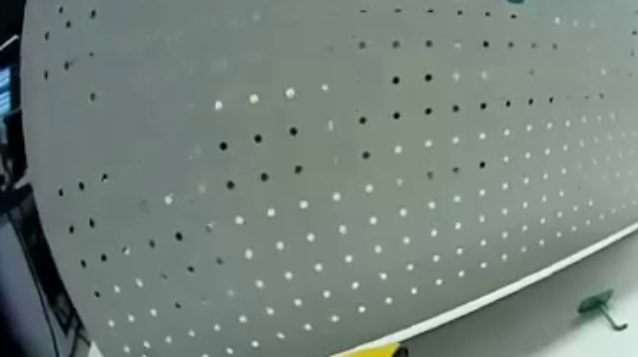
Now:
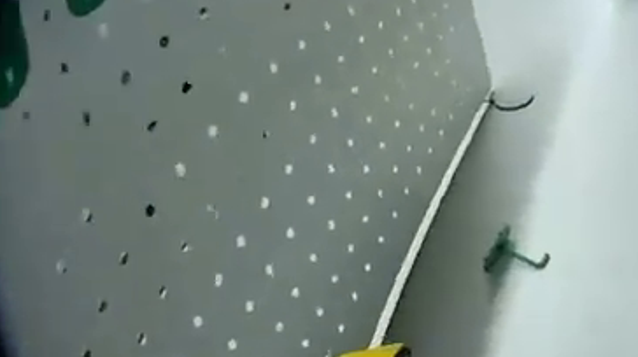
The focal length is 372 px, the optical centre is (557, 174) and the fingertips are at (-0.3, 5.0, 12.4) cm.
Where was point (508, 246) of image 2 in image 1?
[603, 305]
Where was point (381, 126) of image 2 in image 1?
[550, 186]
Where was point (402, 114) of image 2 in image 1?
[568, 189]
